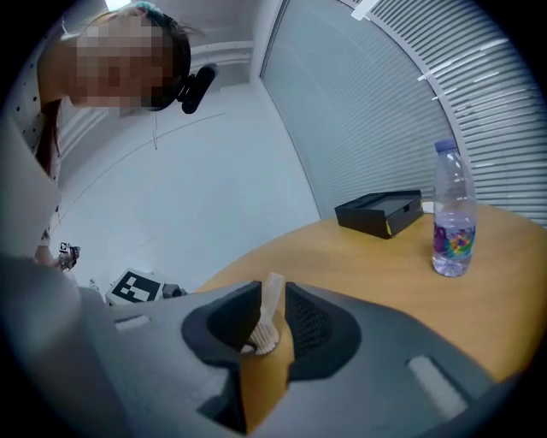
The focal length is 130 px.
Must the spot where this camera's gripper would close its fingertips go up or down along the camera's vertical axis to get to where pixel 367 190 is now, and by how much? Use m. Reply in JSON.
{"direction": "up", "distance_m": 0.211}

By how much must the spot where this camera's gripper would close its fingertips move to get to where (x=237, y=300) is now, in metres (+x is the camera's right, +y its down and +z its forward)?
(-0.017, 0.001, -0.034)

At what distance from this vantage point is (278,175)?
1285mm

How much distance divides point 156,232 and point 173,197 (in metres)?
0.408

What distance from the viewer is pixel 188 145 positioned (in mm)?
1113

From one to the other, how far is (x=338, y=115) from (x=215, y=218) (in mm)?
1276

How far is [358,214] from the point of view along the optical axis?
368 millimetres

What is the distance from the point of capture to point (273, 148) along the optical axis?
127.8 cm

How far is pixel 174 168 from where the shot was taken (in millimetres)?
1089

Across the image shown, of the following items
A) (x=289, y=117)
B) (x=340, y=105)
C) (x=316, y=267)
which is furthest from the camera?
(x=289, y=117)

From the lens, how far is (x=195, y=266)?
1.146m

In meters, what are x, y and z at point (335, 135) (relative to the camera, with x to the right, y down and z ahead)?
(0.384, -0.519, 0.695)

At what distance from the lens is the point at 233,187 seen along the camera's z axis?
3.970ft

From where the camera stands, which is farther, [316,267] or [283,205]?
[283,205]

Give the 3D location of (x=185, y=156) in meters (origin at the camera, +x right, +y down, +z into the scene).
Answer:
(-0.924, -0.625, 1.111)

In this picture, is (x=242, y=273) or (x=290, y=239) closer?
(x=242, y=273)

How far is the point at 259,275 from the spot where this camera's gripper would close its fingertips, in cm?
28.7

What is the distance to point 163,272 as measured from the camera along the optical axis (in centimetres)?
105.7

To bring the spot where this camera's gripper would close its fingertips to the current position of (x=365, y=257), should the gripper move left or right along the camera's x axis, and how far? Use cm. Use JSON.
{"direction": "right", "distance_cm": 21.7}

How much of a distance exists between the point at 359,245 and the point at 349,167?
0.595 meters

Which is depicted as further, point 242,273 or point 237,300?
point 242,273

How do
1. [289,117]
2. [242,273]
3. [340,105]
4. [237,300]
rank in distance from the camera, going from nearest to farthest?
[237,300] → [242,273] → [340,105] → [289,117]

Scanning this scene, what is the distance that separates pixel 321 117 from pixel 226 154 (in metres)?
0.937

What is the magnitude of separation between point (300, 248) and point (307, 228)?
0.731 ft

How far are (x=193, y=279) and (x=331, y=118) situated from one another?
5.950 ft

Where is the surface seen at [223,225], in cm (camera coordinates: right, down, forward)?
(-50.0, 8.0, 120.0)

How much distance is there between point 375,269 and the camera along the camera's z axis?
8.22 inches
